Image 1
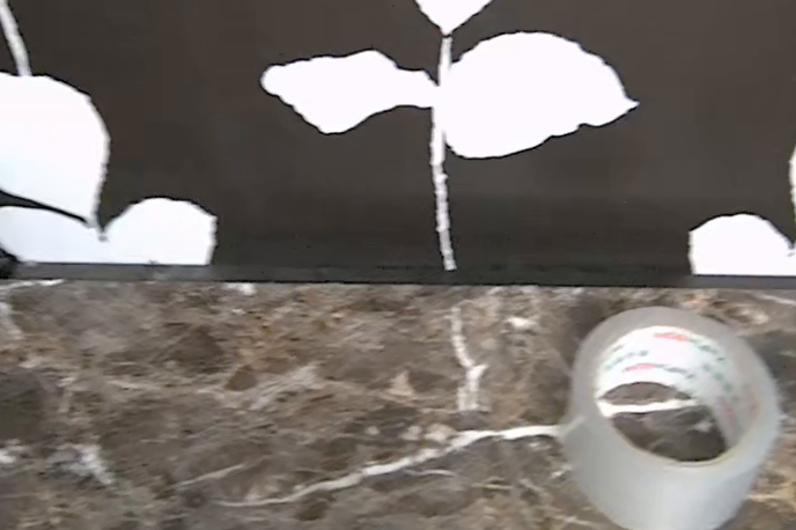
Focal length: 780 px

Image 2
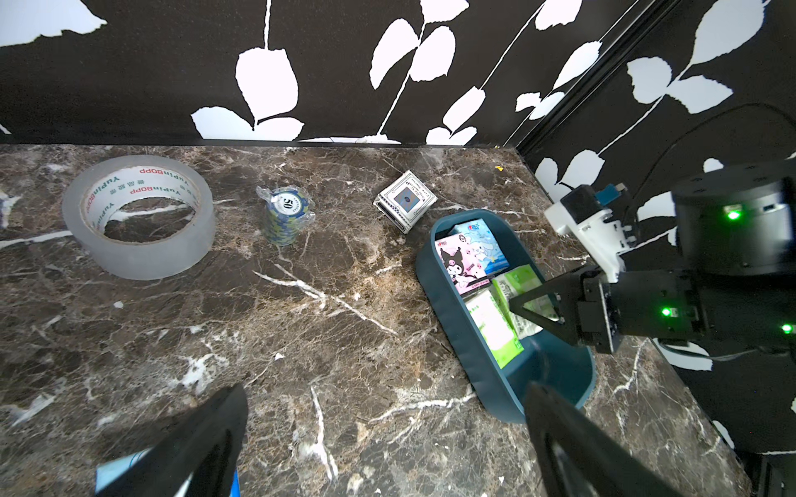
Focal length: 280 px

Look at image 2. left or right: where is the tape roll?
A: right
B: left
B
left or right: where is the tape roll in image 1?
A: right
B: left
A
